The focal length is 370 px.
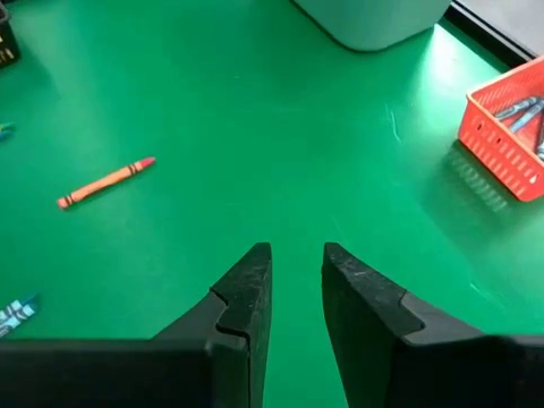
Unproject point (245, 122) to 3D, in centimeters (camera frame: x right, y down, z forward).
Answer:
(-2.7, -8.3, 37.8)

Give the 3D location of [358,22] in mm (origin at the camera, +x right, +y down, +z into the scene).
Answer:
(92, -194, 391)

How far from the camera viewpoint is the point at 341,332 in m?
0.090

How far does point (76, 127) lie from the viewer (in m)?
0.369

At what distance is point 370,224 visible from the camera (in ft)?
1.065

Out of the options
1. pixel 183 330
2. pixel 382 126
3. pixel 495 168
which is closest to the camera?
pixel 183 330

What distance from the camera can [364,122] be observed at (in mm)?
382

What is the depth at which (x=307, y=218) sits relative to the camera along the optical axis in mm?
326

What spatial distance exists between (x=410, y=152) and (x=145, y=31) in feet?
1.118

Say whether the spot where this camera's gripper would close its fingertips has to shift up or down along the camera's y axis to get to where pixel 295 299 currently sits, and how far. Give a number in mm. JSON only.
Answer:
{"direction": "down", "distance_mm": 57}

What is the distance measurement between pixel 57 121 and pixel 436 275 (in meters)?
0.388

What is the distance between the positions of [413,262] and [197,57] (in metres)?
0.319

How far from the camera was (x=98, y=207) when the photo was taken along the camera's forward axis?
325 mm

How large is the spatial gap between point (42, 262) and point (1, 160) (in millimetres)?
124

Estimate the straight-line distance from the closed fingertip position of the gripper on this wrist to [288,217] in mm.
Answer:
217

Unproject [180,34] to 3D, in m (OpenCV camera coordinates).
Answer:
(-0.110, -0.205, 0.442)

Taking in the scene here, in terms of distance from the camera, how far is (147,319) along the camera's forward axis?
280 mm

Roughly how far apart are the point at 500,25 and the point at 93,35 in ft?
1.656

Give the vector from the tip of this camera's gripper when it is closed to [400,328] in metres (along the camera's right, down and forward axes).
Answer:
(0.013, 0.003, -0.047)

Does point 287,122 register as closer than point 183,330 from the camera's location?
No

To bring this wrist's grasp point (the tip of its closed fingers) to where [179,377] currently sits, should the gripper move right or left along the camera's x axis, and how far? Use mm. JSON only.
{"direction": "left", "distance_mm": 18}

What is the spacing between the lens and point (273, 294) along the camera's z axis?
0.293m

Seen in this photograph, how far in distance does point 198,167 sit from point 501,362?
0.328 meters

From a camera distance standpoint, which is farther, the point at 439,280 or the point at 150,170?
the point at 150,170

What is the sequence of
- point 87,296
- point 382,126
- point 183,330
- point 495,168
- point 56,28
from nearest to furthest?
1. point 183,330
2. point 87,296
3. point 495,168
4. point 382,126
5. point 56,28

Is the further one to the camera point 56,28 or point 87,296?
point 56,28

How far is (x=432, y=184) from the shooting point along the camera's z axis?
0.347 metres
